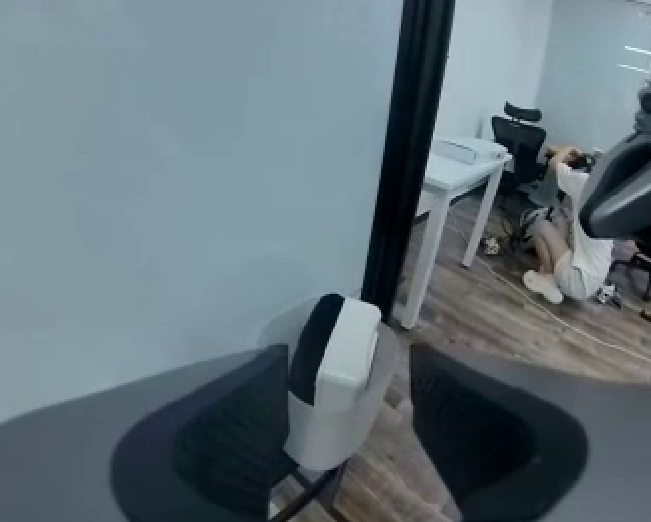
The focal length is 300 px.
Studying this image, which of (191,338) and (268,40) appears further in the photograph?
(191,338)

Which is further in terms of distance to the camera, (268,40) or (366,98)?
(366,98)

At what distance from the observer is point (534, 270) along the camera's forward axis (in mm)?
1831

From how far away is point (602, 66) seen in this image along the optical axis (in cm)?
187.8

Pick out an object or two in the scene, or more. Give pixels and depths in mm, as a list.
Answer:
- eraser (340, 380): 151 mm

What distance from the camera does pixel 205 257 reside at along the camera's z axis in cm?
13.2

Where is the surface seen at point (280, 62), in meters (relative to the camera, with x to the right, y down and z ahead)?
(-0.020, -0.081, 0.106)

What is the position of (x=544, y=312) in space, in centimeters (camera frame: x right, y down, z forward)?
(128.5, 35.5, 154.9)

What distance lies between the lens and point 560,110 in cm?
238.6

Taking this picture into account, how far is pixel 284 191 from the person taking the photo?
5.69 inches

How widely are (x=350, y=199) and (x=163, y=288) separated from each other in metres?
0.12

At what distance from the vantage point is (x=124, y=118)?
80 mm

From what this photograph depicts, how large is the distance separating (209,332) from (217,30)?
0.14 meters

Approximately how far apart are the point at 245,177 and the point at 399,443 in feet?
3.81

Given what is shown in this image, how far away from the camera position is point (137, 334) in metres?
0.12

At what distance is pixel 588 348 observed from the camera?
1325mm

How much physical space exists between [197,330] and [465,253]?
7.017 ft

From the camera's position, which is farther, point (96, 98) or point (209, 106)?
point (209, 106)
